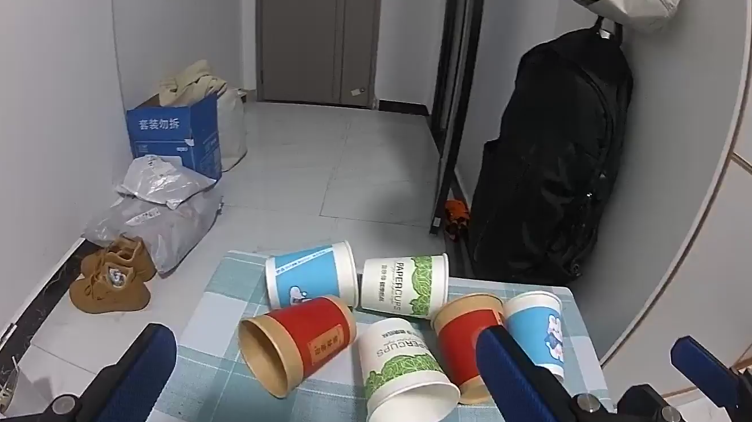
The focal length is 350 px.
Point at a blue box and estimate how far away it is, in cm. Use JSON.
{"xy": [165, 131], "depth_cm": 112.5}
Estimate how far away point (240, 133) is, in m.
1.514
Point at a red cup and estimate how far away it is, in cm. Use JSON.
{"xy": [466, 316], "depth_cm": 27.5}
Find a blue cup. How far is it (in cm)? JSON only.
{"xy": [323, 270], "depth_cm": 32.2}
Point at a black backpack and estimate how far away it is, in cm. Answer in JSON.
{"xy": [548, 173], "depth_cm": 41.0}
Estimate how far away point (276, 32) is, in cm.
216.5
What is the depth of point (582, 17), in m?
0.445
